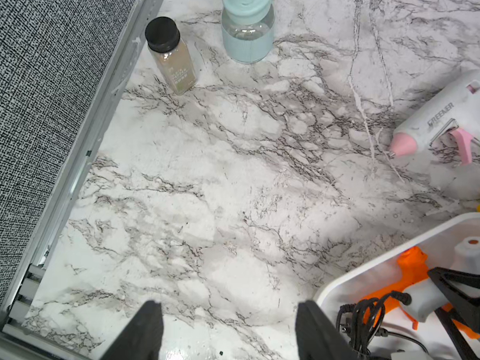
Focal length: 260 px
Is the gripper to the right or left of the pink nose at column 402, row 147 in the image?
left
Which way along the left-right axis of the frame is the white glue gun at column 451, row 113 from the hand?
right
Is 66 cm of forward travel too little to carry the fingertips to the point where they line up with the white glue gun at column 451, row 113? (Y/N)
N
